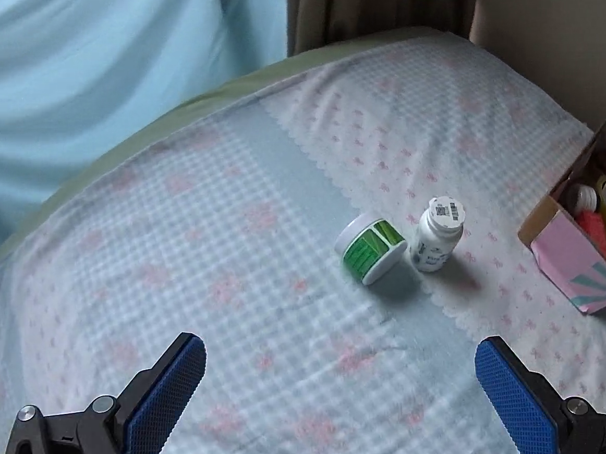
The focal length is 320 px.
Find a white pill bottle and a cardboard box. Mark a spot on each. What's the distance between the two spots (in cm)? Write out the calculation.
White pill bottle: at (437, 233), depth ~ 31.9 cm
Cardboard box: at (577, 253), depth ~ 32.2 cm
Difference across the image ~ 19.6 cm
Depth difference = 32.2 - 31.9 = 0.3 cm
Distance = sqrt(difference across the image**2 + depth difference**2) = sqrt(19.6**2 + 0.3**2) = 19.6 cm
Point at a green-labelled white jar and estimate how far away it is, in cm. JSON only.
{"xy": [372, 250], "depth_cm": 33.8}
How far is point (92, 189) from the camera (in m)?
0.440
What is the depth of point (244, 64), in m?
0.790
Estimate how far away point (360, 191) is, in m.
0.446
